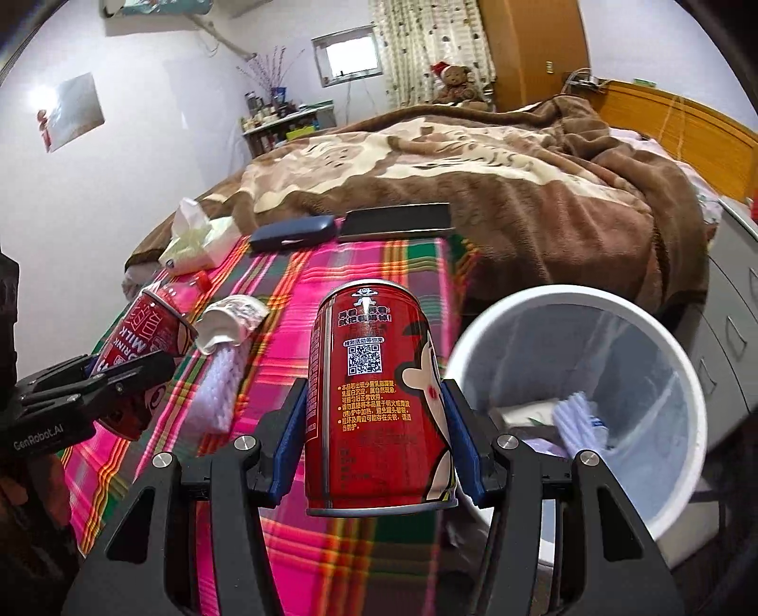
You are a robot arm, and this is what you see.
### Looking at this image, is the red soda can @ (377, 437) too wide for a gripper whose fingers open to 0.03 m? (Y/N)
Y

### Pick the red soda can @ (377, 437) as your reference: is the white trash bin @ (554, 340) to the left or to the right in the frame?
right

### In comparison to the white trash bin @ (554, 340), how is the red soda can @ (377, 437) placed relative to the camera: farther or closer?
closer

